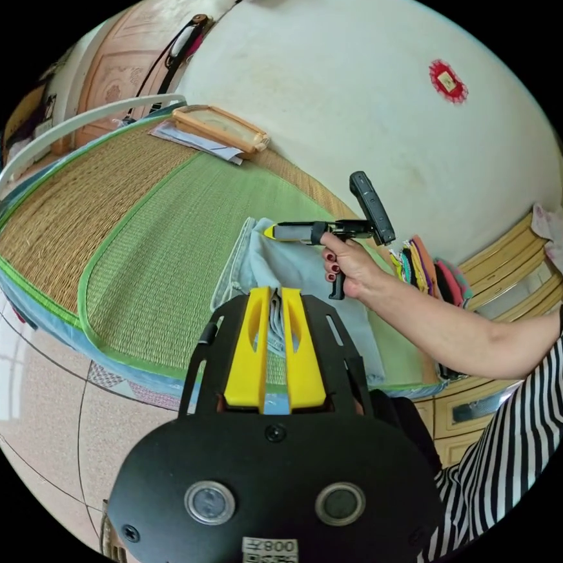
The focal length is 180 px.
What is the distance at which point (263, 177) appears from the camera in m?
0.44

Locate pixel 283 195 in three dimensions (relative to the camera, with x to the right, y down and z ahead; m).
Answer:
(0.007, -0.229, 0.459)

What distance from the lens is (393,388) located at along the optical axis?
323 millimetres

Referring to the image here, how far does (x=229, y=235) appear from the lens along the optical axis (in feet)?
0.90

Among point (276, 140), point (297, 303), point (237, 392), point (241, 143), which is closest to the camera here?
point (237, 392)

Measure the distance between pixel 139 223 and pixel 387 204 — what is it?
913 millimetres

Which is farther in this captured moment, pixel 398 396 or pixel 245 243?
pixel 398 396

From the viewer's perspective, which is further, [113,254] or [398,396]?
[398,396]

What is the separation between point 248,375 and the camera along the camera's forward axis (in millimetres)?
66

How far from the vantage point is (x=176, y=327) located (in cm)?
16.2

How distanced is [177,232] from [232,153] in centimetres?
28.3

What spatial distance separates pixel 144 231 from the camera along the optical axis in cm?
18.6

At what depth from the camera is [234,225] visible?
0.956 feet

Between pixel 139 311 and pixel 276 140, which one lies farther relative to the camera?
pixel 276 140

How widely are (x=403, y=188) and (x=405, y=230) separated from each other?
0.815 feet

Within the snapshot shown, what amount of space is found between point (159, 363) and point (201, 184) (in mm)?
303

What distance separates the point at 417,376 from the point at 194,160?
869 millimetres

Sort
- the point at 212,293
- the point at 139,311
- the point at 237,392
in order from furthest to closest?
1. the point at 212,293
2. the point at 139,311
3. the point at 237,392

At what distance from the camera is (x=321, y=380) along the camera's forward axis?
0.07 m

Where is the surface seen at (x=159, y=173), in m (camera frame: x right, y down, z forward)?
(-0.211, -0.195, 0.246)

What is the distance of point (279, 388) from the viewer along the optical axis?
0.641ft

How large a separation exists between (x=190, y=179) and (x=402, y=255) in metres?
0.94

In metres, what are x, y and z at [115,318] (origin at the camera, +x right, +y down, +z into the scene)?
(-0.156, 0.031, 0.126)
